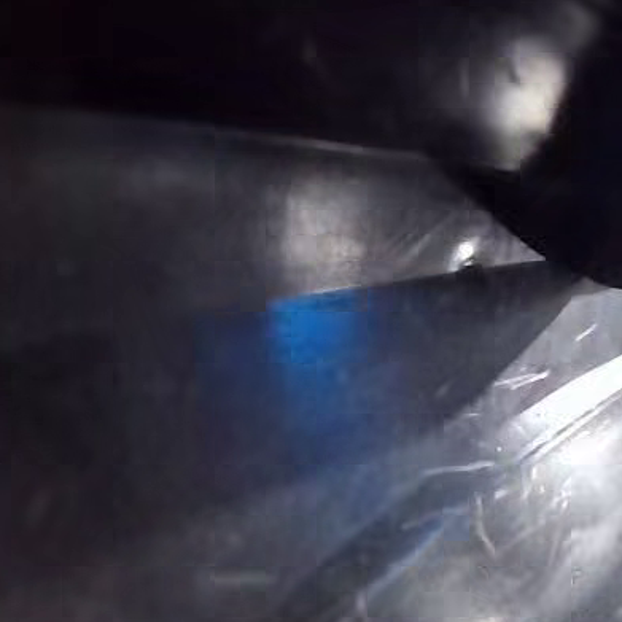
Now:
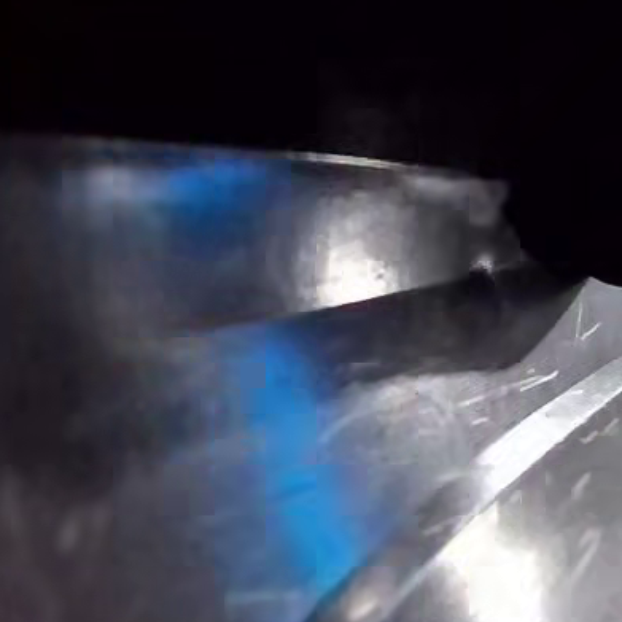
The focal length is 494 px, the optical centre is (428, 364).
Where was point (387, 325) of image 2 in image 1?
moved
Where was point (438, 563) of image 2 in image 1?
moved
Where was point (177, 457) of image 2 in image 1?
moved
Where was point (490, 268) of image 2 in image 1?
moved
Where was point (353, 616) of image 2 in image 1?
moved
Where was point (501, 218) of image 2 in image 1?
moved
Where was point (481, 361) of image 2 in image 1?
moved
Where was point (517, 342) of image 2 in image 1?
moved
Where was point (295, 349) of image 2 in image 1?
moved
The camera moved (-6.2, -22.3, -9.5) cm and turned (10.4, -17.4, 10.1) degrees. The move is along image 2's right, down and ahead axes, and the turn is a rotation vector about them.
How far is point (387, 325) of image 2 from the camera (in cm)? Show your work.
Same point in image 1: it moved, so can't triangulate
Estimated depth ≈ 7.8 cm
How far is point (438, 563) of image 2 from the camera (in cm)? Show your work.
Same point in image 1: it moved, so can't triangulate
Estimated depth ≈ 7.1 cm
